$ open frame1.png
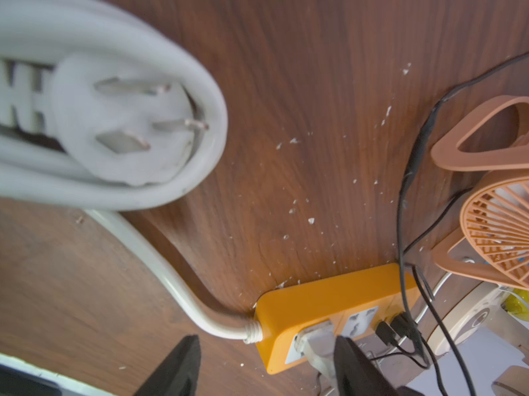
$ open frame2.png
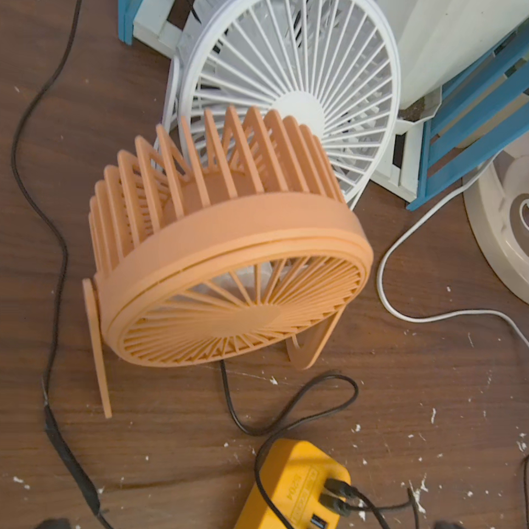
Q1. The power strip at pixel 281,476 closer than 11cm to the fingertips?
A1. No.

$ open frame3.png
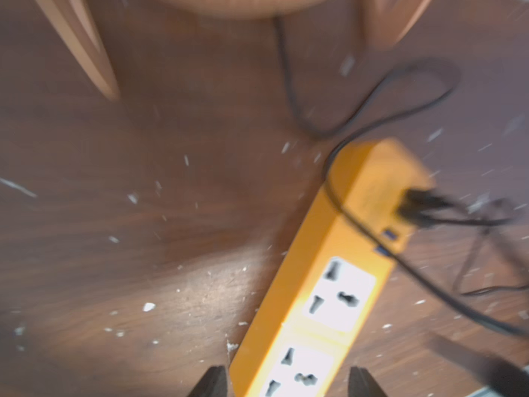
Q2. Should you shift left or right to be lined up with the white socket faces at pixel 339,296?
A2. right

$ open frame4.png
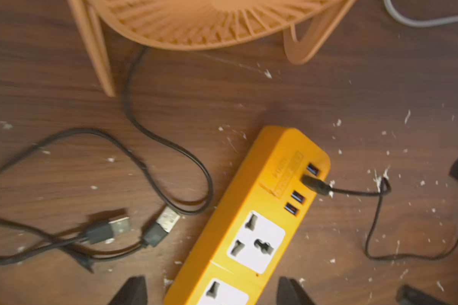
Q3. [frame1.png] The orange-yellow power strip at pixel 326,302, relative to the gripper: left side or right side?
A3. For the orange-yellow power strip at pixel 326,302, it's right.

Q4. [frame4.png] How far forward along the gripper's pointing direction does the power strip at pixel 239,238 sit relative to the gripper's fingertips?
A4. Around 6.8cm to go.

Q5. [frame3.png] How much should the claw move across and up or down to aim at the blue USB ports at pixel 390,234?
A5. Correction is 6.2cm right and 1.6cm up.

